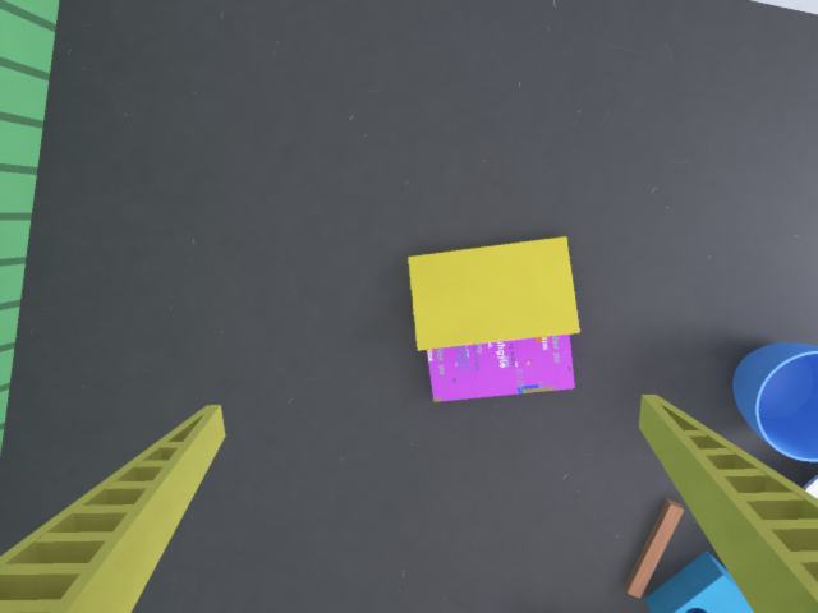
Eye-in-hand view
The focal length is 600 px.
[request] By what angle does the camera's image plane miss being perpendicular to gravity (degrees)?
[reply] roughly 11°
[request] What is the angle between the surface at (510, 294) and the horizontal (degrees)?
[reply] roughly 16°
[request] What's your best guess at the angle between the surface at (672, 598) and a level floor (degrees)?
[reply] roughly 90°
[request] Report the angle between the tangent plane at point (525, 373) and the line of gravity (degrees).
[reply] roughly 90°
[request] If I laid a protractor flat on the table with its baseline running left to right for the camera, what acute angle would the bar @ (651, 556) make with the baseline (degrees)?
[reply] roughly 70°
